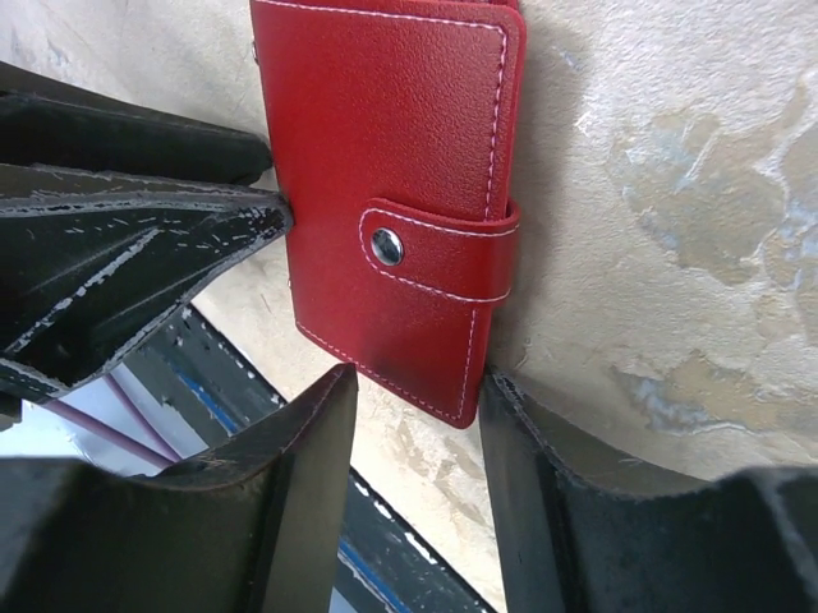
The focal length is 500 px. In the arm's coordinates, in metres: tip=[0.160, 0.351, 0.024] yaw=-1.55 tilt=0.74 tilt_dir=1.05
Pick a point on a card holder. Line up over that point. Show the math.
Card holder: at (390, 95)
Where the gripper would land: (414, 374)
Gap right in the picture ≈ -0.001 m
Gap up in the picture ≈ 0.077 m
Picture right, in the arm's axes = (cos(yaw), sin(yaw)) = (cos(-1.55), sin(-1.55)) = (0.021, -1.000)
Picture up, in the arm's axes = (-sin(yaw), cos(yaw)) = (1.000, 0.021)
Move = gap right × picture right + gap up × picture up = -0.001 × (0.021, -1.000) + 0.077 × (1.000, 0.021) = (0.077, 0.003) m
Target = tip + move = (0.160, 0.351) + (0.077, 0.003) = (0.237, 0.354) m
Distance to move = √(0.077² + 0.003²) = 0.077 m
Lined up before the move (within 0.02 m)? 0.077 ≥ 0.02, so no
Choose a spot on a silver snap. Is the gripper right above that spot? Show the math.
Silver snap: at (387, 248)
Where the gripper would land: (414, 374)
Gap right in the picture ≈ -0.004 m
Gap up in the picture ≈ 0.040 m
Picture right, in the arm's axes = (cos(yaw), sin(yaw)) = (cos(-1.55), sin(-1.55)) = (0.021, -1.000)
Picture up, in the arm's axes = (-sin(yaw), cos(yaw)) = (1.000, 0.021)
Move = gap right × picture right + gap up × picture up = -0.004 × (0.021, -1.000) + 0.040 × (1.000, 0.021) = (0.040, 0.005) m
Target = tip + move = (0.160, 0.351) + (0.040, 0.005) = (0.200, 0.356) m
Distance to move = √(0.040² + 0.005²) = 0.040 m
Lined up (within 0.02 m)? 0.040 ≥ 0.02, so no
